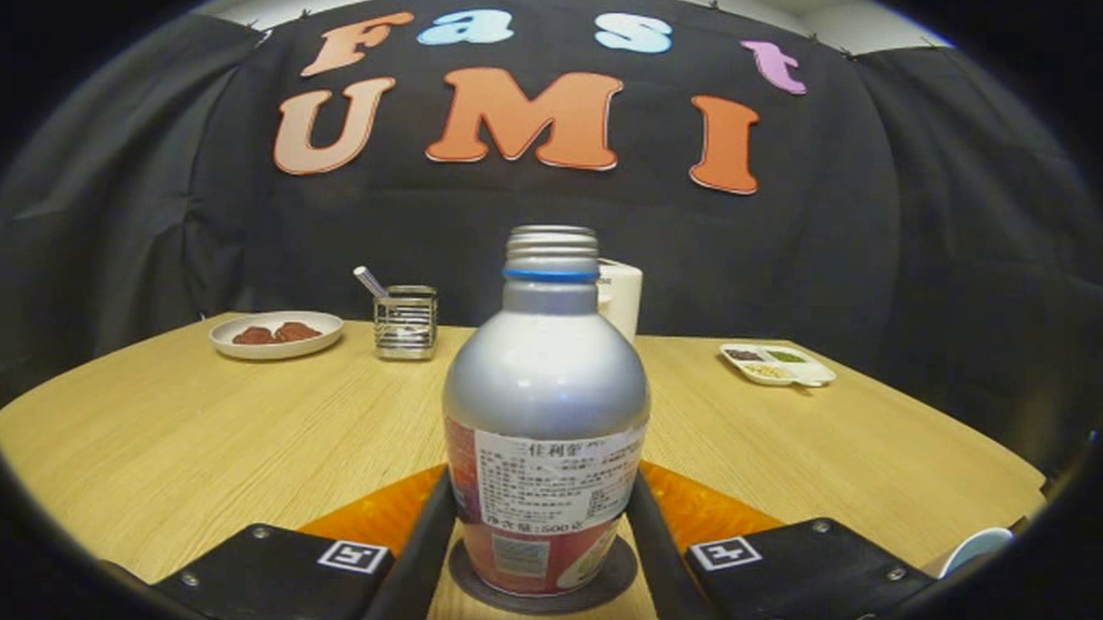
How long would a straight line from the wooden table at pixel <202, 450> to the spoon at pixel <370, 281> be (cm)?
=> 29.7
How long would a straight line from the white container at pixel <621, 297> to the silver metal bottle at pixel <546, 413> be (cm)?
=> 40.6
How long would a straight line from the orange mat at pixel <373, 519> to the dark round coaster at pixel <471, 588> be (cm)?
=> 9.1
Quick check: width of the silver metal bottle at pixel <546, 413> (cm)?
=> 5.9
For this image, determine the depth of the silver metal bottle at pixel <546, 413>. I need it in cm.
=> 9.8
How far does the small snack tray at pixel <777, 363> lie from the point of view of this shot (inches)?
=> 20.8
